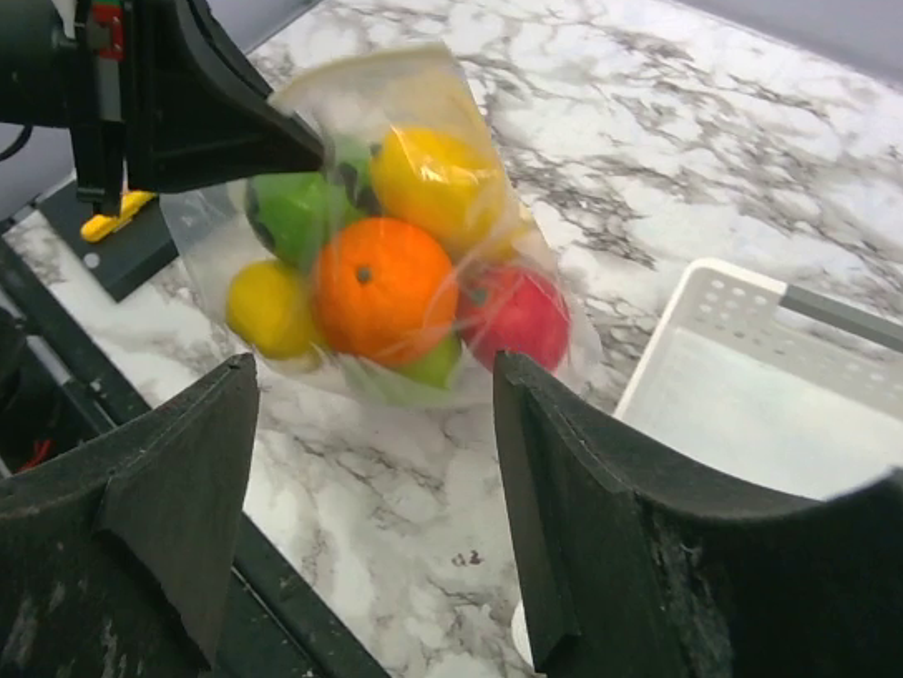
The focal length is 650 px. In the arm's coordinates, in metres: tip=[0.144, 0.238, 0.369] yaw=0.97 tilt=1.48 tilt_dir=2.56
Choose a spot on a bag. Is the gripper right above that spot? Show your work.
Bag: pixel (366, 82)
Going straight down, the gripper lands at: (471, 614)
Error right in the image ≈ -0.019 m
Error up in the image ≈ 0.178 m
Image right, in the arm's axes = (cos(yaw), sin(yaw)) = (cos(0.97), sin(0.97)) = (0.565, 0.825)
Image up, in the arm's axes = (-sin(yaw), cos(yaw)) = (-0.825, 0.565)
Move = error right · image right + error up · image up = -0.019 · (0.565, 0.825) + 0.178 · (-0.825, 0.565) = (-0.158, 0.085) m
Goal = tip + move = (0.144, 0.238) + (-0.158, 0.085) = (-0.014, 0.323) m
Length of the move = √((-0.158)² + 0.085²) = 0.179 m
Lined up (within 0.02 m)? 0.179 ≥ 0.02, so no
